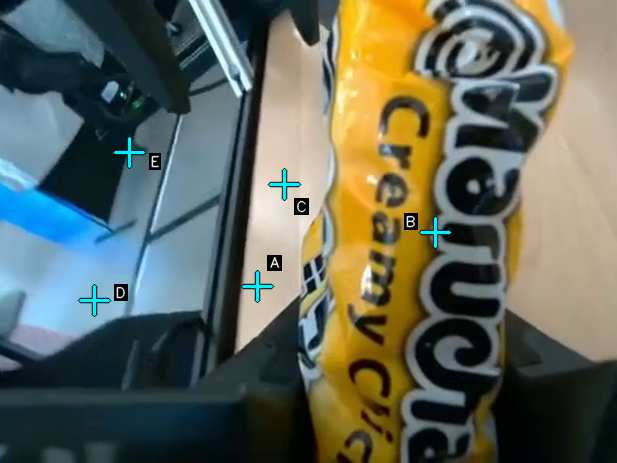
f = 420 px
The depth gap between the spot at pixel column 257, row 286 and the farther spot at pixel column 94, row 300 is 2054 mm.
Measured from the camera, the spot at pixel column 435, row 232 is 55 mm away.
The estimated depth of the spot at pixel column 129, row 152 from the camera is 2942 mm.
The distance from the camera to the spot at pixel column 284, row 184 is 285 mm.
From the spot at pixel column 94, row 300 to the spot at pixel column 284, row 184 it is 2356 mm.
